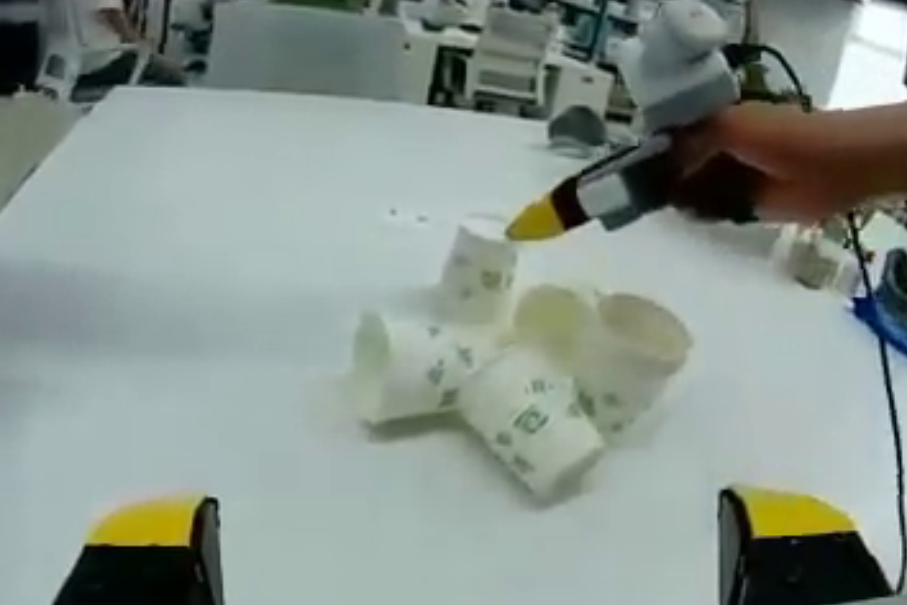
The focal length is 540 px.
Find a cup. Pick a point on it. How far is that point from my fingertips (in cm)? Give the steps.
Where the fingertips would meet: at (456, 457), depth ~ 12.4 cm
Cup: at (518, 403), depth ~ 32.7 cm
Forward = object depth - fingertip depth = 32.7 - 12.4 = 20.3 cm
Right of the fingertips ~ 3.5 cm
Down from the fingertips ~ 4.6 cm
Distance = sqrt(forward**2 + right**2 + down**2) = sqrt(20.3**2 + 3.5**2 + 4.6**2) = 21.1 cm
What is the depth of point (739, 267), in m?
0.771
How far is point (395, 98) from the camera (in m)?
1.205
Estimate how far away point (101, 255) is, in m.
0.441
